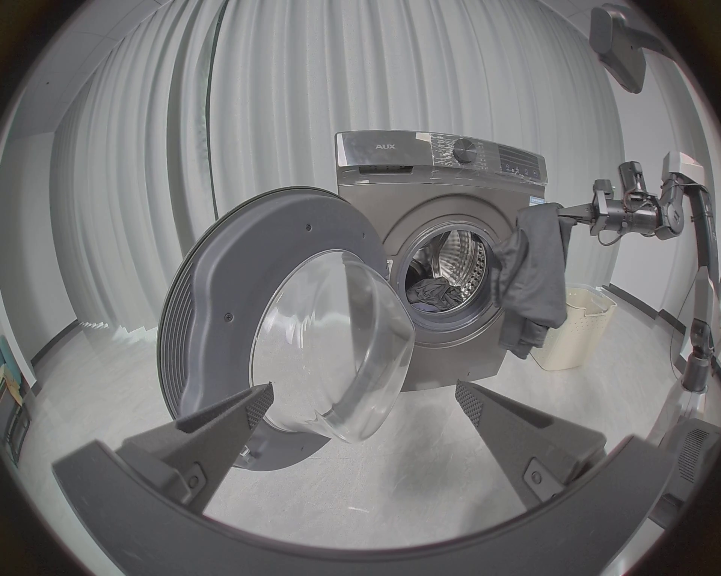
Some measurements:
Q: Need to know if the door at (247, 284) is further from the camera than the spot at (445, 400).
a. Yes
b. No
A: b
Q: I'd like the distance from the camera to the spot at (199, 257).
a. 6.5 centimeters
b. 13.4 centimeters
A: b
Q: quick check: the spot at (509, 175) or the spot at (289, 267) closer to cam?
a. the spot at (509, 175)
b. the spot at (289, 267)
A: b
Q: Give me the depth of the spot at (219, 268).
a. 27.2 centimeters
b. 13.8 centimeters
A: b
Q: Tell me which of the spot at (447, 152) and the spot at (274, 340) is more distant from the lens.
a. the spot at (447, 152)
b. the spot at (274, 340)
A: a
